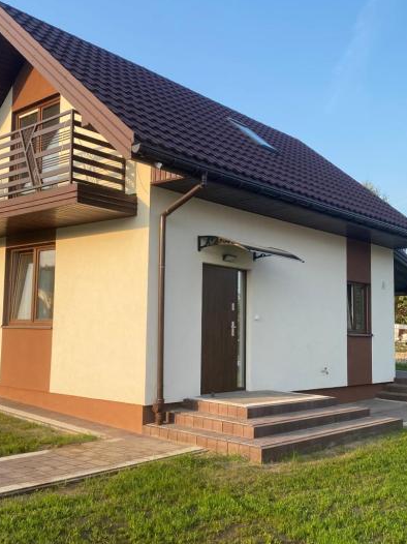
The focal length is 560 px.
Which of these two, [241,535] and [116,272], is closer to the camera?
[241,535]

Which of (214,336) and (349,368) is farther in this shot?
(349,368)

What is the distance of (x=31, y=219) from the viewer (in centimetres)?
907

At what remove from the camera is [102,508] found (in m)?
4.59

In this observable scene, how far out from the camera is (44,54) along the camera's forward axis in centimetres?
855

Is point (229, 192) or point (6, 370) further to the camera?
point (6, 370)

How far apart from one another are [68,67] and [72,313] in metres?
3.86

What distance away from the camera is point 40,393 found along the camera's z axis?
381 inches

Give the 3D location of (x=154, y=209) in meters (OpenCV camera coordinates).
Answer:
(-0.72, -0.92, 8.17)

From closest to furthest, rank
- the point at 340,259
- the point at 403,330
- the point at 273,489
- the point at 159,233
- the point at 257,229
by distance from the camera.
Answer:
the point at 273,489 < the point at 159,233 < the point at 257,229 < the point at 340,259 < the point at 403,330

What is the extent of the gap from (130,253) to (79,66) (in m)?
3.15

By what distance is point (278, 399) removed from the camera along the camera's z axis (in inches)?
340

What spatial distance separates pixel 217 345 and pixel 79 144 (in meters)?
3.84

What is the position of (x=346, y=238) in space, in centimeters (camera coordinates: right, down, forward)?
(316, -74, 1254)

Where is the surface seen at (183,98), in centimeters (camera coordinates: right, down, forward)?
(-42, -356, 1150)

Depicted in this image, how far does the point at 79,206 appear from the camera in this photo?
308 inches

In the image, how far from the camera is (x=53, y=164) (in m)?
9.64

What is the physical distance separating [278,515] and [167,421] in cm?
354

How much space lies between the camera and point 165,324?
818cm

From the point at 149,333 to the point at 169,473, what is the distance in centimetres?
258

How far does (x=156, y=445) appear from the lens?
7083mm

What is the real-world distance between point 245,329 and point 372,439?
2719 millimetres

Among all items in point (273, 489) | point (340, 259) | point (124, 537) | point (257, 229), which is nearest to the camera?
point (124, 537)
